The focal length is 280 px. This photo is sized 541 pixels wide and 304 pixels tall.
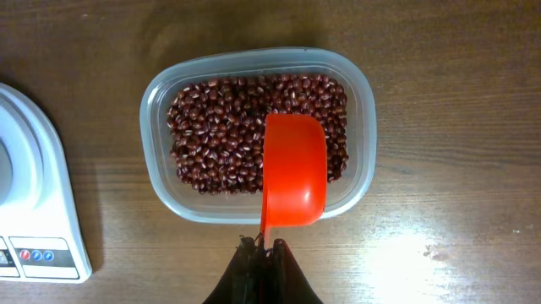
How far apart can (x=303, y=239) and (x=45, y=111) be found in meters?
0.296

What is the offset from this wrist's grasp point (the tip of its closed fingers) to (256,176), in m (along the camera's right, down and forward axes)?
(-0.009, -0.015, 0.126)

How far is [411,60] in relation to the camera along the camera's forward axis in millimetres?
234

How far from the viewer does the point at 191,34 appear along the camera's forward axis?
249mm

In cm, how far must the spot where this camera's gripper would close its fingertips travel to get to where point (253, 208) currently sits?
11.8

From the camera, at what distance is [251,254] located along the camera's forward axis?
0.079m

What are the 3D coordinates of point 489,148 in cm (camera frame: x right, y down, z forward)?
(19.7, -0.3, 24.2)

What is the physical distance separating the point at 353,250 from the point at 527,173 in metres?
0.169

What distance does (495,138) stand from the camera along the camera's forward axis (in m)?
0.239

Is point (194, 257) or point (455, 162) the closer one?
point (455, 162)

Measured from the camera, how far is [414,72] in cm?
23.6

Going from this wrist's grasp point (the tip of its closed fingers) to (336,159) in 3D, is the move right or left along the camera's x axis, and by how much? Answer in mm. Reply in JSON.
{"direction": "right", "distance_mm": 54}

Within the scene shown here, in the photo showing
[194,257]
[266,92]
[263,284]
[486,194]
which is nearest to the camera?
[263,284]

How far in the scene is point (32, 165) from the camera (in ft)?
0.825

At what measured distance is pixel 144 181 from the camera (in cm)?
28.4

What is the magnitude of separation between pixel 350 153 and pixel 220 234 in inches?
6.39

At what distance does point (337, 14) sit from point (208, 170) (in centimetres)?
17.0

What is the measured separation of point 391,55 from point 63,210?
348 millimetres

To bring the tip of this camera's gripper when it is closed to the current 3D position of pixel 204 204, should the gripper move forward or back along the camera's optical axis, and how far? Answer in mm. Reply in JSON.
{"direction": "forward", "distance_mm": 117}

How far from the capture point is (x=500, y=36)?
22.4 cm

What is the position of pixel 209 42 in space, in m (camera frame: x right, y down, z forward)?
(-0.054, -0.099, 0.249)

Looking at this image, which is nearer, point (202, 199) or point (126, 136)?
point (202, 199)

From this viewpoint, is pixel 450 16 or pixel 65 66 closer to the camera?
pixel 450 16

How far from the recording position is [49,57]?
0.268 meters

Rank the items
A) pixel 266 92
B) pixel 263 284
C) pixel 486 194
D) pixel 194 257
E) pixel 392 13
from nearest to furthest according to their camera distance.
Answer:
pixel 263 284 → pixel 266 92 → pixel 392 13 → pixel 486 194 → pixel 194 257

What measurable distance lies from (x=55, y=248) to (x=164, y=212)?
0.124m

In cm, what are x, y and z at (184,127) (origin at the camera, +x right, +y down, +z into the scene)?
(-6.3, -1.9, 20.6)
